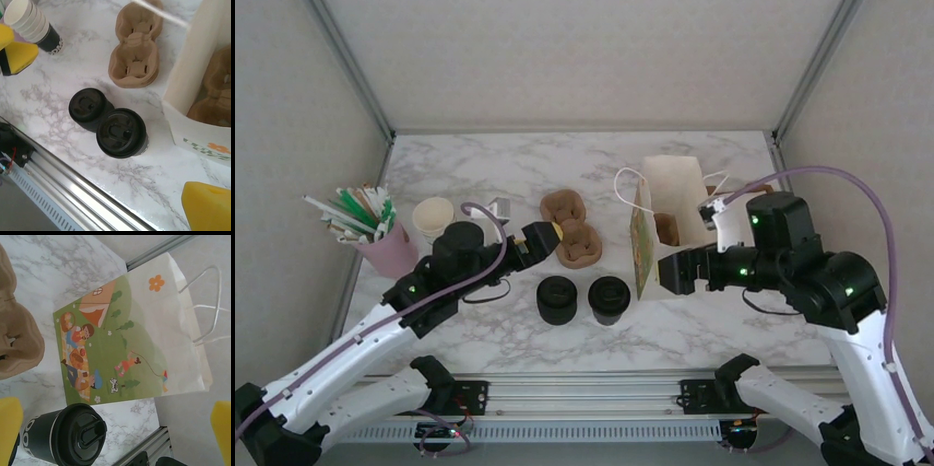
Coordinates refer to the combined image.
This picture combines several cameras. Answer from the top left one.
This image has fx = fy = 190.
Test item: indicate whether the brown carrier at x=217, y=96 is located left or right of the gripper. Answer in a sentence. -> With the gripper as reference, the brown carrier at x=217, y=96 sits to the right.
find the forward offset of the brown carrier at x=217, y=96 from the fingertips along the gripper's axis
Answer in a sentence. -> In the pointing direction, the distance still to close between the jaws and the brown carrier at x=217, y=96 is 254 mm.
